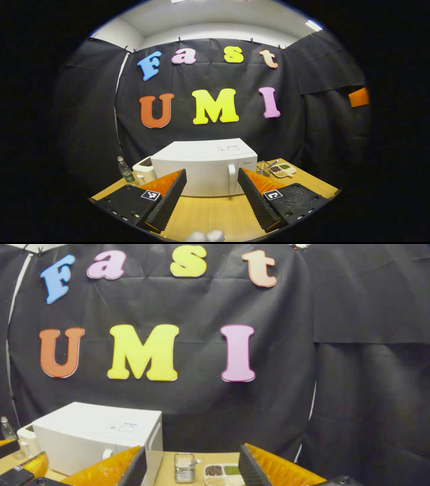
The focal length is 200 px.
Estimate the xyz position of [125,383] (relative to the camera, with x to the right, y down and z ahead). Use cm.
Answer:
(-45.0, 10.7, 87.7)

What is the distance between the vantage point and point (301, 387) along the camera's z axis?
3.084 feet

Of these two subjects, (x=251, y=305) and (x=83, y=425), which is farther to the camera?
(x=251, y=305)

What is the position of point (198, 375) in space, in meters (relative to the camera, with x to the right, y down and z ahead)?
(-0.076, 0.055, 0.911)

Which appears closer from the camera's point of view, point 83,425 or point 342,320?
point 83,425

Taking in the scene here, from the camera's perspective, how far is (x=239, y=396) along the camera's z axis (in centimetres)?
92.6

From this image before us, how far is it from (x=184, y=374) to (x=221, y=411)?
0.909ft

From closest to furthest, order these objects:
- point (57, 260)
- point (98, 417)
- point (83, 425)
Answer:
point (83, 425), point (98, 417), point (57, 260)

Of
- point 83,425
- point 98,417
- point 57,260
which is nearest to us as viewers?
point 83,425

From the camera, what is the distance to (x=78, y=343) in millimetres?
807

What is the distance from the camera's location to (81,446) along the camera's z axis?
1.333 ft

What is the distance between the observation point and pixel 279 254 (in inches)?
35.77

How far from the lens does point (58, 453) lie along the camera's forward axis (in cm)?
40.2

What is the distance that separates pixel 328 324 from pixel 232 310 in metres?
0.506

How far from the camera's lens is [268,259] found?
2.948ft

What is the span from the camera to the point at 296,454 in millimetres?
981

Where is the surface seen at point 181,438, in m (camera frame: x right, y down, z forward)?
(-0.164, 0.430, 0.909)

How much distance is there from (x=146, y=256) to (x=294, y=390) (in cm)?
114.7

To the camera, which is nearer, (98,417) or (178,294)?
(98,417)

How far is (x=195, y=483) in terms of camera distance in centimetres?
58.5

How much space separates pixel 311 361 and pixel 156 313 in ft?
2.811

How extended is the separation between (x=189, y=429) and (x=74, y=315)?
3.064 feet

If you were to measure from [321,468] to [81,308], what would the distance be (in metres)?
1.622
